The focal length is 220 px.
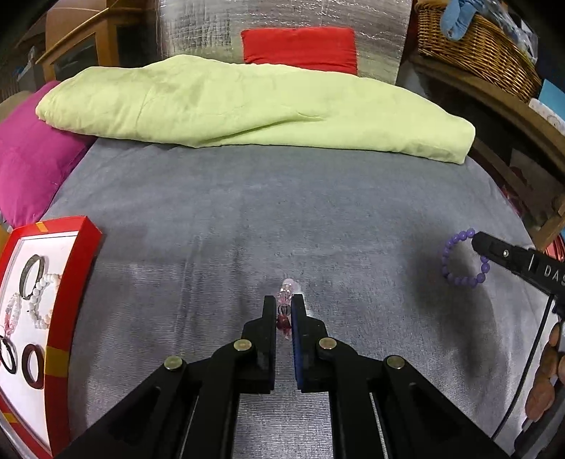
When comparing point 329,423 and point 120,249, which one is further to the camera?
point 120,249

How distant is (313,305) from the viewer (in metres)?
0.158

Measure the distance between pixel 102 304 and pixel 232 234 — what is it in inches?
5.63

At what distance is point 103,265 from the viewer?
0.552 ft

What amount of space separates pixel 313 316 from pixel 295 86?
13.64 inches

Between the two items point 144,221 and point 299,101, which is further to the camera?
point 299,101

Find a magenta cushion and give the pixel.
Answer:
[23,163]

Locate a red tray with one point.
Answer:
(83, 249)

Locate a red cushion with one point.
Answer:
(301, 46)

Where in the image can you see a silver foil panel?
(280,18)

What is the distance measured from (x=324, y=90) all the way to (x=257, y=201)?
0.840 ft

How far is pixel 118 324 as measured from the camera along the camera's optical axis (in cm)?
13.4

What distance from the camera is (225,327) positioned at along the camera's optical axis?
0.145m

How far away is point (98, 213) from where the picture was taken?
0.214 m

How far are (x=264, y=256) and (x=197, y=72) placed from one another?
1.290 feet

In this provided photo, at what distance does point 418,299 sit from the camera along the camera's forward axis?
16.1 cm

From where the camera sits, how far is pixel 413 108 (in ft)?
1.050

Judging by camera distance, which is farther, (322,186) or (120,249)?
(322,186)

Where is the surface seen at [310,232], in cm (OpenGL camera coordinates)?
(2.6, -0.3, -20.6)

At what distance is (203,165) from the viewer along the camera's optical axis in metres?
0.276

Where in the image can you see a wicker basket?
(478, 47)

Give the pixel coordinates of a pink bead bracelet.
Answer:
(286, 289)

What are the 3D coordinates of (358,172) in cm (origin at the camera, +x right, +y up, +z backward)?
(10.2, 7.9, -28.1)
